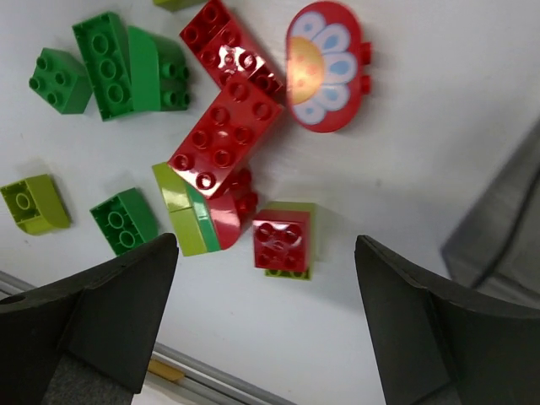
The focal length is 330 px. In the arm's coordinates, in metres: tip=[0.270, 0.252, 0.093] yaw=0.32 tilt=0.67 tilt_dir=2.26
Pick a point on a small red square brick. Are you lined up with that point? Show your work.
Small red square brick: at (283, 239)
Spot straight below the gripper: (290, 214)
Gap right in the picture ≈ -0.002 m
Gap up in the picture ≈ -0.012 m
Picture right, in the arm's axes = (cos(yaw), sin(yaw)) = (cos(0.32), sin(0.32)) = (0.949, 0.315)
Picture up, in the arm's axes = (-sin(yaw), cos(yaw)) = (-0.315, 0.949)
Move = gap right × picture right + gap up × picture up = -0.002 × (0.949, 0.315) + (-0.012) × (-0.315, 0.949) = (0.002, -0.012) m
Goal = tip + move = (0.270, 0.252) + (0.002, -0.012) = (0.272, 0.240) m
Distance to move = √(0.002² + (-0.012)²) = 0.012 m
Lined up (within 0.02 m)? 0.012 < 0.02, so yes
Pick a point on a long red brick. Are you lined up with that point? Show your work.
Long red brick: at (215, 148)
Spot straight below the gripper: (290, 214)
Gap right in the picture ≈ -0.039 m
Gap up in the picture ≈ 0.038 m
Picture right, in the arm's axes = (cos(yaw), sin(yaw)) = (cos(0.32), sin(0.32)) = (0.949, 0.315)
Picture up, in the arm's axes = (-sin(yaw), cos(yaw)) = (-0.315, 0.949)
Move = gap right × picture right + gap up × picture up = -0.039 × (0.949, 0.315) + 0.038 × (-0.315, 0.949) = (-0.049, 0.024) m
Goal = tip + move = (0.270, 0.252) + (-0.049, 0.024) = (0.221, 0.276) m
Distance to move = √((-0.049)² + 0.024²) = 0.055 m
Lined up (within 0.02 m)? 0.055 ≥ 0.02, so no
